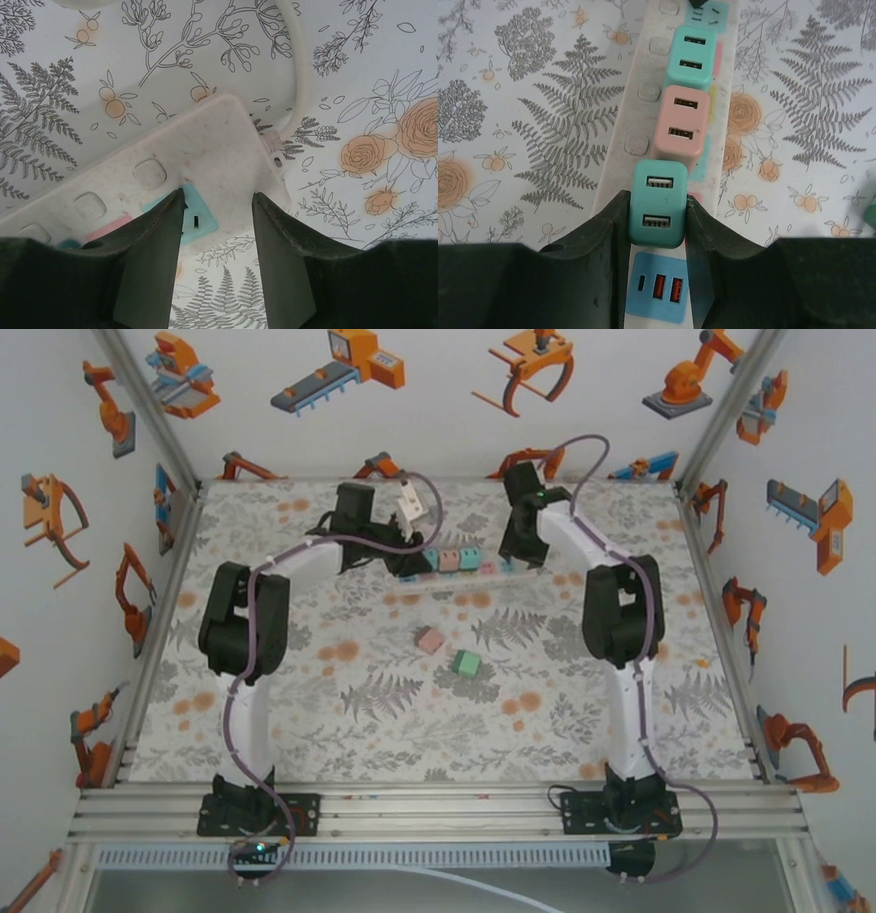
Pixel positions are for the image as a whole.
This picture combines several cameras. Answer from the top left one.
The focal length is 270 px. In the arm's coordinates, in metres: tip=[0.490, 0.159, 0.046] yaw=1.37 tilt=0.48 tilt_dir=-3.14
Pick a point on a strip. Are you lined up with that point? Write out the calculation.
Strip: at (206, 151)
Spot straight below the gripper: (219, 188)
Offset right in the image ≈ -0.008 m
Offset up in the image ≈ 0.022 m
Image right, in the arm's axes = (cos(yaw), sin(yaw)) = (cos(1.37), sin(1.37)) = (0.199, 0.980)
Image up, in the arm's axes = (-sin(yaw), cos(yaw)) = (-0.980, 0.199)
Move = offset right * image right + offset up * image up = -0.008 * (0.199, 0.980) + 0.022 * (-0.980, 0.199) = (-0.023, -0.003) m
New position = tip + move = (0.490, 0.159) + (-0.023, -0.003) = (0.467, 0.156) m
Distance to move = sqrt((-0.023)^2 + (-0.003)^2) = 0.023 m
Lined up (within 0.02 m)? 0.023 >= 0.02, so no
